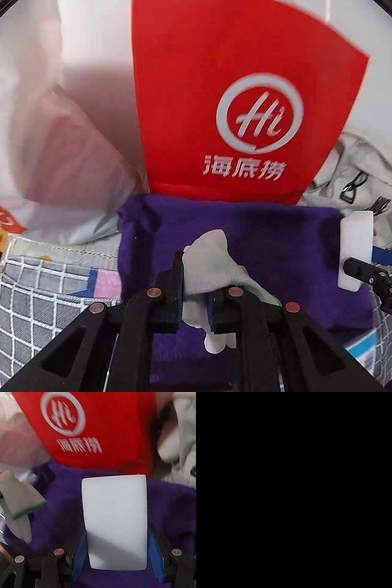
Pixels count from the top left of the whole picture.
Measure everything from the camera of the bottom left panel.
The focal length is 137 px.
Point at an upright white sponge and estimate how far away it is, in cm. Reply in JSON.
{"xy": [115, 520], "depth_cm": 10.2}
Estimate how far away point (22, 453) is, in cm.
26.1
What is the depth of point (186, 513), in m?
0.170
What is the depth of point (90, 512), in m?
0.106
